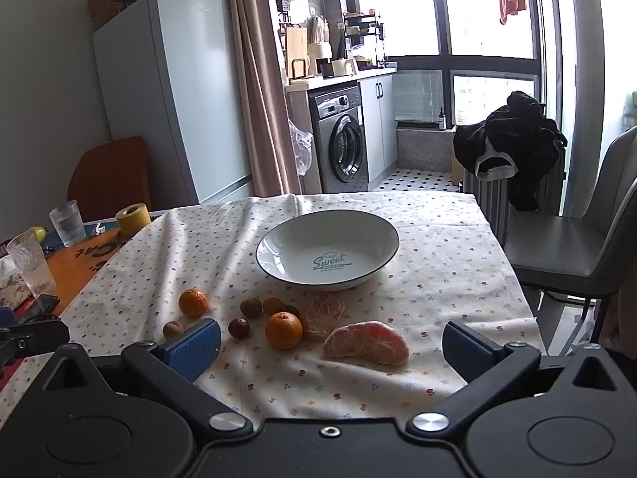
- Between saying the yellow tape roll is on the photo's right and saying it is on the photo's left, which is the mistake, the second or the first?
- the first
- If the two objects switched spots, which would shift left in the camera's view, the large orange near (282, 327) or the yellow tape roll?
- the large orange
